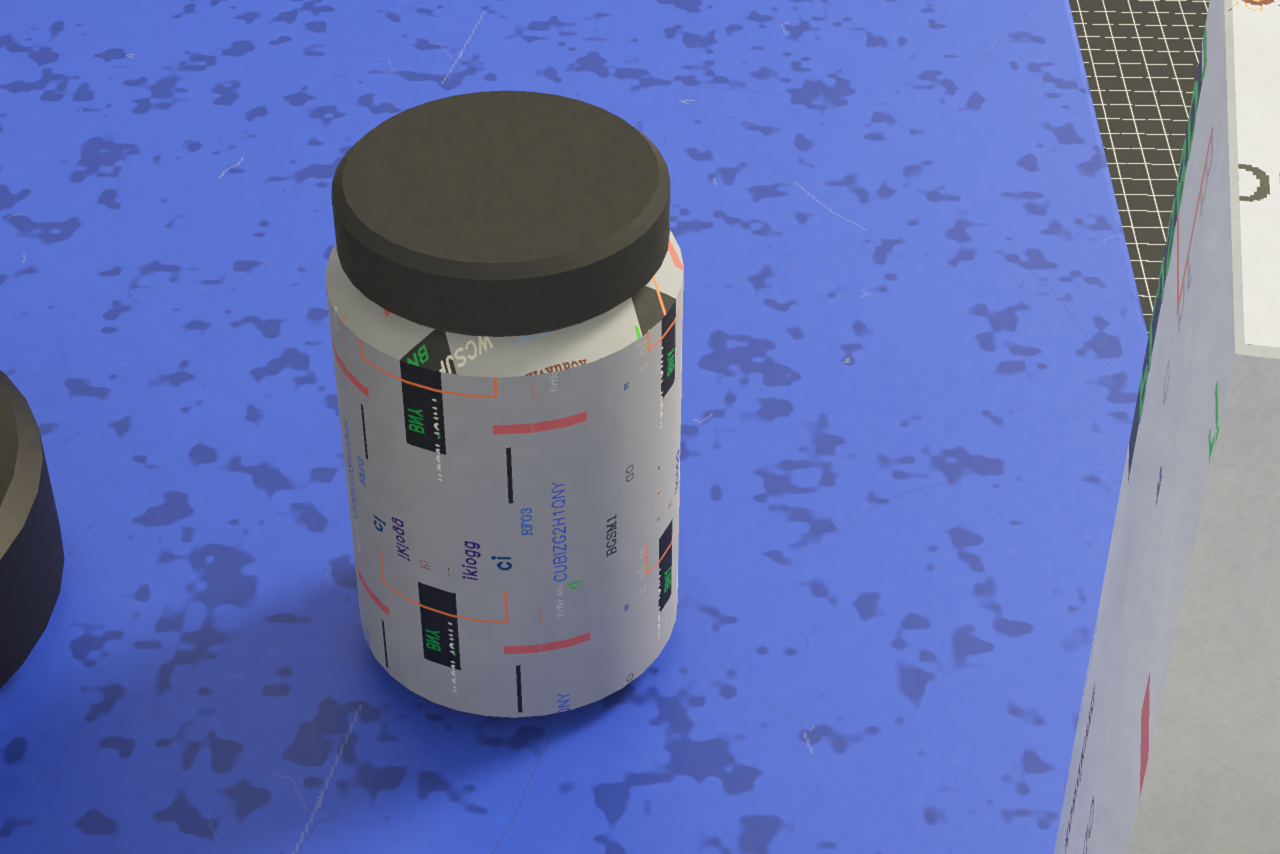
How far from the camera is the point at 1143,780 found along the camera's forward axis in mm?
254

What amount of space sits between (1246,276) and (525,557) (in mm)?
197

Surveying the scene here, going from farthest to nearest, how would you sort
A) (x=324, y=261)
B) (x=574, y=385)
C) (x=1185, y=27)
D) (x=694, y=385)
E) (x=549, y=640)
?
(x=1185, y=27) > (x=324, y=261) > (x=694, y=385) > (x=549, y=640) > (x=574, y=385)

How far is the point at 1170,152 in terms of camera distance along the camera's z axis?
1832 mm

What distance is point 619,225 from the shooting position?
0.373 meters

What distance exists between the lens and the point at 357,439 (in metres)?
0.400

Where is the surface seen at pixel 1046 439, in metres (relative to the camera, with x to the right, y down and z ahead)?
(0.091, 0.003, 0.499)

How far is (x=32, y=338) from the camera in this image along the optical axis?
1.729ft

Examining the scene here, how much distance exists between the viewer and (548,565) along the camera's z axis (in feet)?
1.318

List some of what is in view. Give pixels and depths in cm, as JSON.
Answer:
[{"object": "jar", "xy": [509, 398], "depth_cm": 37.6}]

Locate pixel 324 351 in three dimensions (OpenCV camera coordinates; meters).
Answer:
(-0.074, -0.018, 0.523)

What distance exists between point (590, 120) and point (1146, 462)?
137mm

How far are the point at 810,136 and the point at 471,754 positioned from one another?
23.4cm

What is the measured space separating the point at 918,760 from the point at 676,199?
0.197 m

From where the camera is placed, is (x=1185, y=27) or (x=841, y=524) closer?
(x=841, y=524)

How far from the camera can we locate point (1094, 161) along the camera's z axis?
1.929 ft

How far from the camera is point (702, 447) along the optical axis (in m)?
0.497

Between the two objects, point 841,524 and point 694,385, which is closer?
point 841,524
